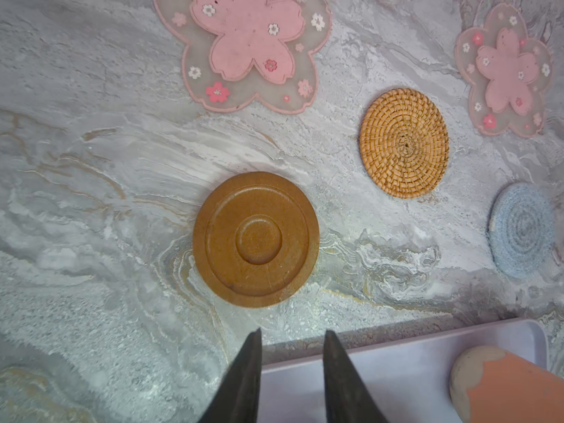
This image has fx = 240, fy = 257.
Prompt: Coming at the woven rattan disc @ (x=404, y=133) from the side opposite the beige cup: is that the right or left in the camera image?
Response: left

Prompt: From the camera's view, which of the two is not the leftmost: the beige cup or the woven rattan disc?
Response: the beige cup

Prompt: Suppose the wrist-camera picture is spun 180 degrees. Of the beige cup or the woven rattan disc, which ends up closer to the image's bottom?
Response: the woven rattan disc

